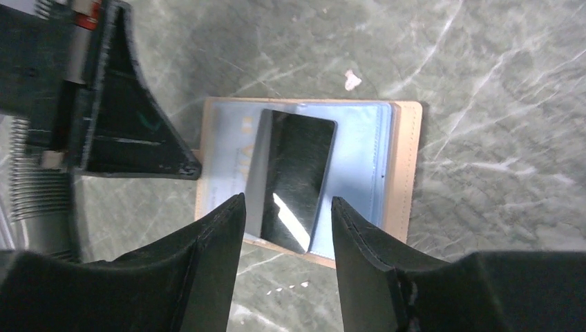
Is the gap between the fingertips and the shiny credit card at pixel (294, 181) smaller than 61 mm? Yep
